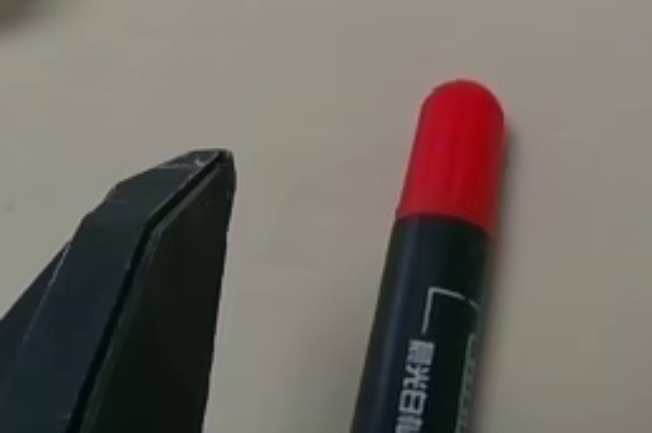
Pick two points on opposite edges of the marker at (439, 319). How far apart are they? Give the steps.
Physical size ~ 1.7 cm
Edges: (377, 311), (479, 325)
Apparent size = sqrt((479 - 377)**2 + (325 - 311)**2) = 103 px
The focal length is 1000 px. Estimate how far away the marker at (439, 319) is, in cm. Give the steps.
Depth = focal length * physical size / apparent size = 1000 * 1.7 / 103 = 16.5 cm
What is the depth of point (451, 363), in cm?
16.0
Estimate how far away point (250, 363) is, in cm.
17.0
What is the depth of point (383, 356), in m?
0.16
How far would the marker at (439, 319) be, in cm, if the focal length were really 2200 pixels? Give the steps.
Depth = focal length * physical size / apparent size = 2200 * 1.7 / 103 = 36.3 cm
